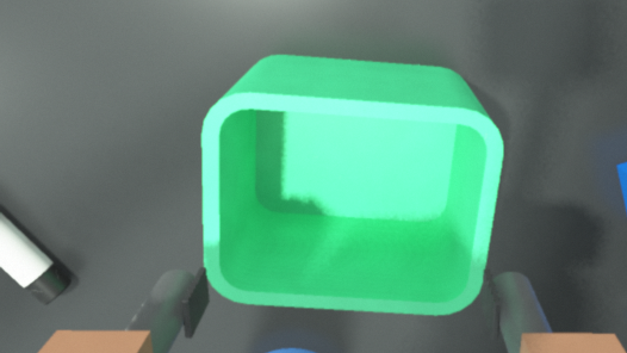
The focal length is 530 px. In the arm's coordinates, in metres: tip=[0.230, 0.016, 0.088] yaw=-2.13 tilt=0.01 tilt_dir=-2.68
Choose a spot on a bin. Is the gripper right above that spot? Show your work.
Bin: at (349, 187)
Where the gripper would land: (355, 163)
Error right in the image ≈ -0.003 m
Error up in the image ≈ -0.014 m
Image right, in the arm's axes = (cos(yaw), sin(yaw)) = (cos(-2.13), sin(-2.13)) = (-0.531, -0.848)
Image up, in the arm's axes = (-sin(yaw), cos(yaw)) = (0.848, -0.531)
Move = error right × image right + error up × image up = -0.003 × (-0.531, -0.848) + (-0.014) × (0.848, -0.531) = (-0.010, 0.010) m
New position = tip + move = (0.230, 0.016) + (-0.010, 0.010) = (0.220, 0.026) m
Distance to move = √((-0.010)² + 0.010²) = 0.014 m
Lined up (within 0.02 m)? 0.014 < 0.02, so yes
